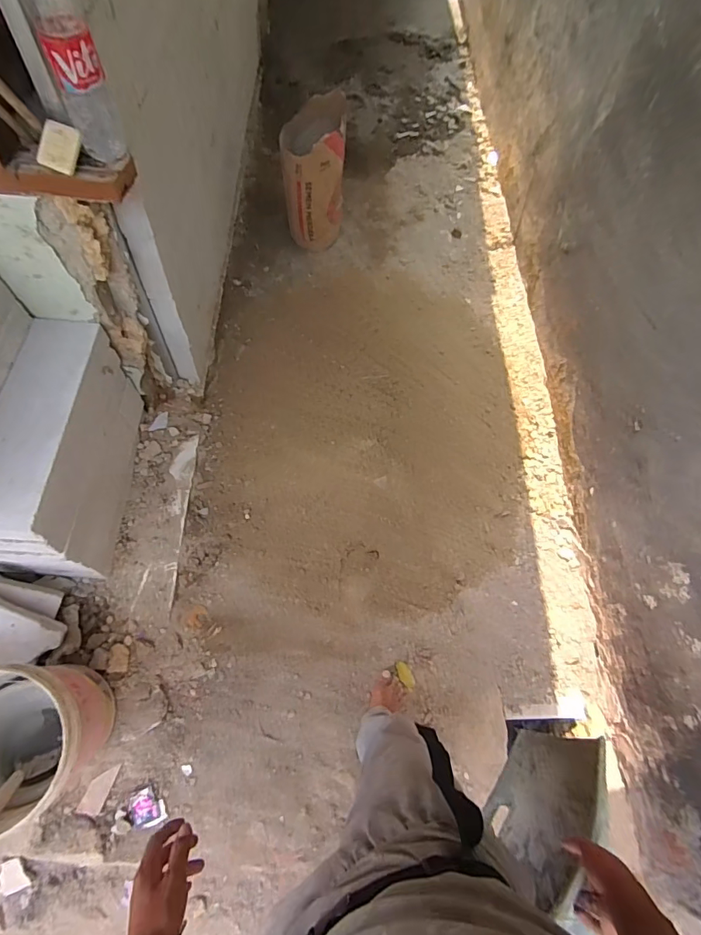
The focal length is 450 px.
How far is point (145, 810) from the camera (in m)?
1.22
